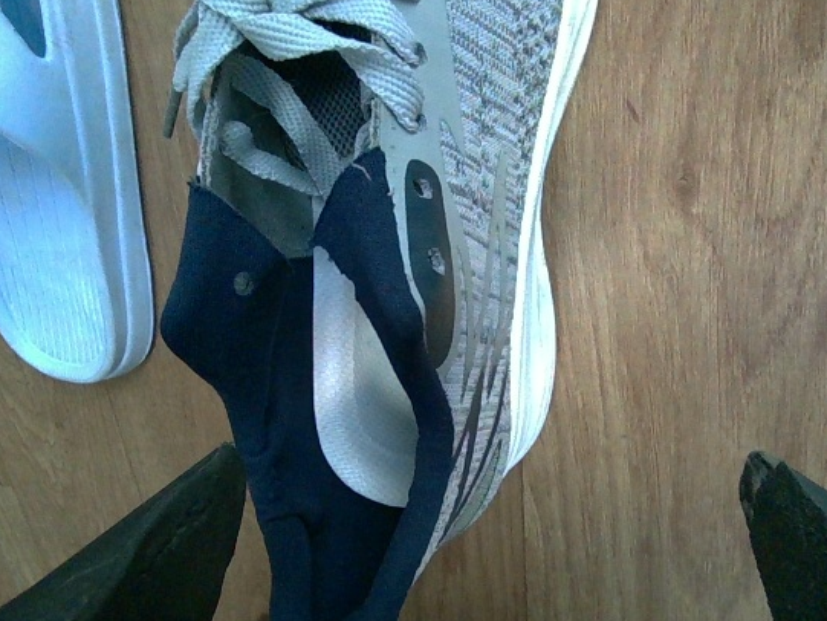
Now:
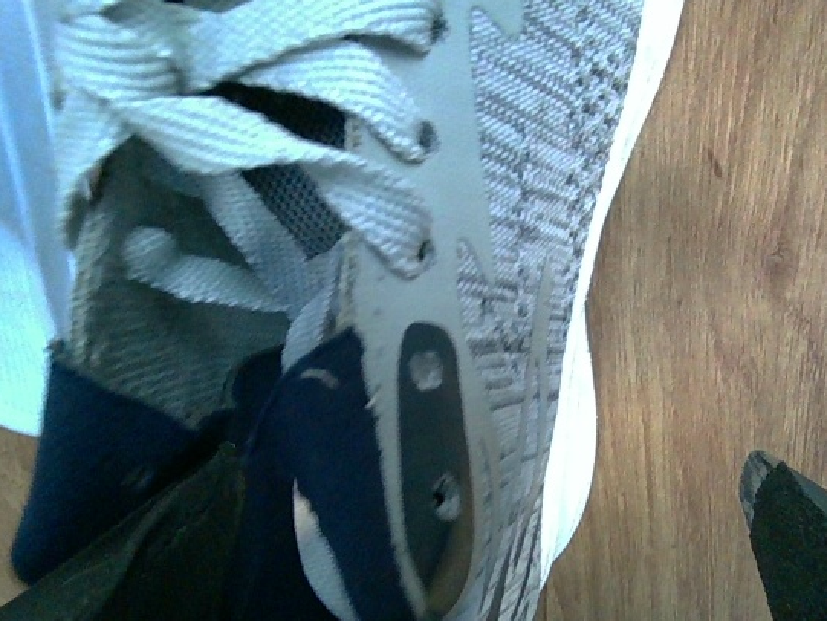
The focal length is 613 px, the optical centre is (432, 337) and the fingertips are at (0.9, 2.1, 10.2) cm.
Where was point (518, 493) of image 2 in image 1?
[487, 320]
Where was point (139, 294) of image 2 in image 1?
[229, 168]
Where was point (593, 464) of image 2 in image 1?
[555, 363]
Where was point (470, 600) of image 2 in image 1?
[453, 375]
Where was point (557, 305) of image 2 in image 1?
[511, 190]
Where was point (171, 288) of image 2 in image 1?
[249, 167]
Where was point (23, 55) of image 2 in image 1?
[92, 47]
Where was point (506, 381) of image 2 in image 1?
[475, 222]
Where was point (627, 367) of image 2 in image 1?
[578, 281]
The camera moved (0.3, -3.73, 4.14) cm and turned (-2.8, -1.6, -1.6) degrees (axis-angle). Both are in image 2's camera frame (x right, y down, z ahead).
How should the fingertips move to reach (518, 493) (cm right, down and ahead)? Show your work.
Same point in image 1: (487, 320)
Lens distortion: small
Without the rotation = (487, 320) rotated by (2.8, 1.6, 1.6) degrees = (505, 292)
Disparity in y = 292 - 493 = -201 px
Pixels from centre = 292 - 337 = -45 px
Depth = (focal length * move down - pixels from centre * move ahead) / disparity = (613 * (-3.73) - (-45) * 4.14) / (-201) = (-2286.49 - (-186.3)) / (-201) = -2100.19 / (-201) = 10.4 cm
Right of the camera = (x - centre x) * depth / focal length = (518 - 432) * 10.4 / 613 = 1.5 cm
Down from the camera = (y - centre y) * depth / focal length = (493 - 337) * 10.4 / 613 = 2.6 cm
Offset = (right, down, depth) - fingertips = (1.5, 2.6, 10.4) - (0.9, 2.1, 10.2) = (0.6, 0.5, 0.2) cm
Between the fingers? yes
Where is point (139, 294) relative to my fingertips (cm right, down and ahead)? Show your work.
Same point in image 1: (229, 168)
Lens distortion: small
Without the rotation = (229, 168) rotated by (2.8, 1.6, 1.6) degrees = (250, 132)
Disparity in y = 132 - 294 = -162 px
Pixels from centre = 132 - 337 = -205 px
Depth = (focal length * move down - pixels from centre * move ahead) / disparity = (613 * (-3.73) - (-205) * 4.14) / (-162) = (-2286.49 - (-848.7)) / (-162) = -1437.79 / (-162) = 8.9 cm
Right of the camera = (x - centre x) * depth / focal length = (139 - 432) * 8.9 / 613 = -4.3 cm
Down from the camera = (y - centre y) * depth / focal length = (294 - 337) * 8.9 / 613 = -0.6 cm
Offset = (right, down, depth) - fingertips = (-4.3, -0.6, 8.9) - (0.9, 2.1, 10.2) = (-5.2, -2.7, -1.3) cm
Between the fingers? no
